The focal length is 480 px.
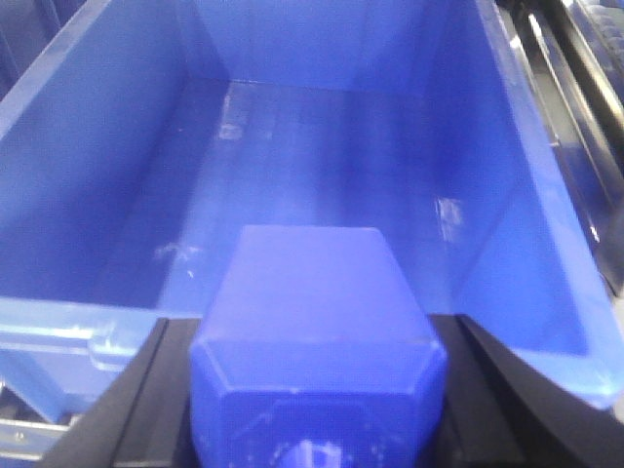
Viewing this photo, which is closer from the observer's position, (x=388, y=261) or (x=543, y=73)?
(x=388, y=261)

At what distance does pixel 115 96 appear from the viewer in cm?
42.8

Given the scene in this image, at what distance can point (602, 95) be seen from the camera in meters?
0.671

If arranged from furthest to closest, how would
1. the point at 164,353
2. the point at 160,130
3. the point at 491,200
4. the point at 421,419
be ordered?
the point at 160,130 > the point at 491,200 > the point at 164,353 > the point at 421,419

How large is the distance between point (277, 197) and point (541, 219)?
27.3cm

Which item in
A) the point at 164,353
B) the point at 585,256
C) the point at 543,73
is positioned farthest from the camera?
the point at 543,73

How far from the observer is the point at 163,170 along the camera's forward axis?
20.15 inches

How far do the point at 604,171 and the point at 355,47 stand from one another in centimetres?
33.1

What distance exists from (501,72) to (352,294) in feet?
1.119

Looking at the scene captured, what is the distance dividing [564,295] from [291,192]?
0.301 metres

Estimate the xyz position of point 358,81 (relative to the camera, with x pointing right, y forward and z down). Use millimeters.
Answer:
(58, 615, -173)

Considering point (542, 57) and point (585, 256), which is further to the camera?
point (542, 57)

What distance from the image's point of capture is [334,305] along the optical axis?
0.084 meters

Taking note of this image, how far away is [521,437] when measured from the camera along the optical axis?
0.073 m

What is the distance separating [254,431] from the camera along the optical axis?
0.069 meters

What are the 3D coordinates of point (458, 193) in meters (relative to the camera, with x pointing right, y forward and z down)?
(0.132, 0.440, -0.022)

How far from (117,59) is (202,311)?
0.231 metres

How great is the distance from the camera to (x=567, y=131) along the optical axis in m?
0.649

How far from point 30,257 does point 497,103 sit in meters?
0.349

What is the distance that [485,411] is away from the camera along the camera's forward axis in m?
0.080

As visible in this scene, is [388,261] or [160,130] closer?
[388,261]

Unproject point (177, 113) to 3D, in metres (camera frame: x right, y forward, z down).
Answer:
(-0.158, 0.575, -0.123)

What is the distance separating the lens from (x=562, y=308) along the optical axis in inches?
9.84
